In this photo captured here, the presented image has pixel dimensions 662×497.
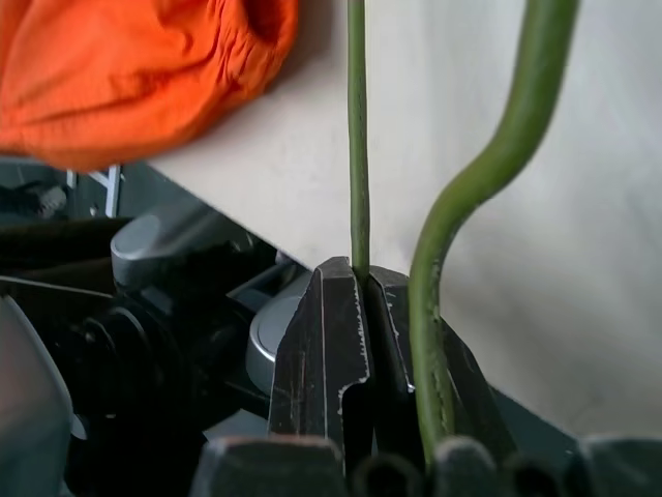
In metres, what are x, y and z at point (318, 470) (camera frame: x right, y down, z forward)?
(-0.001, 0.026, 0.047)

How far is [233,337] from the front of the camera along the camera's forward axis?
34.0 centimetres

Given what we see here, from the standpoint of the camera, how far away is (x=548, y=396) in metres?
0.121

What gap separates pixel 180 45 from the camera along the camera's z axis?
6.45 inches

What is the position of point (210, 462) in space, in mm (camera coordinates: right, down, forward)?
(-13, 25, 46)

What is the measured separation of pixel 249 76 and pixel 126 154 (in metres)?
0.099

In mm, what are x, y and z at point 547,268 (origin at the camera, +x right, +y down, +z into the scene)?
(65, 7, 119)

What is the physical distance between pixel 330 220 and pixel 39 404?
0.659ft

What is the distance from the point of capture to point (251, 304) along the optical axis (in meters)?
0.369

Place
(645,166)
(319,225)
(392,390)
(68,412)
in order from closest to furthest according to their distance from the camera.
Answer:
1. (392,390)
2. (645,166)
3. (319,225)
4. (68,412)

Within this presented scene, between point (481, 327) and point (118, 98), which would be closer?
point (481, 327)

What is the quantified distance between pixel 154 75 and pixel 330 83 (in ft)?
0.267

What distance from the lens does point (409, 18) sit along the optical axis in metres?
0.135

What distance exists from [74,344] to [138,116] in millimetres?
183

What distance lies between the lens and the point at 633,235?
0.353ft

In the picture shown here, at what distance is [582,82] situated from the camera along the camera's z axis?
4.37 inches

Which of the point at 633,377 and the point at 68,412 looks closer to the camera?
the point at 633,377

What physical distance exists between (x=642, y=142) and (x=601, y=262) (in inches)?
1.28

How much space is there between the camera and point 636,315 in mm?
109

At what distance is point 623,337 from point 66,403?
27.4 centimetres

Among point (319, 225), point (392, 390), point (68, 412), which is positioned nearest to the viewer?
point (392, 390)

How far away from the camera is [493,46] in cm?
12.2

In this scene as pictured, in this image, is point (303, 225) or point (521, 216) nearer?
point (521, 216)
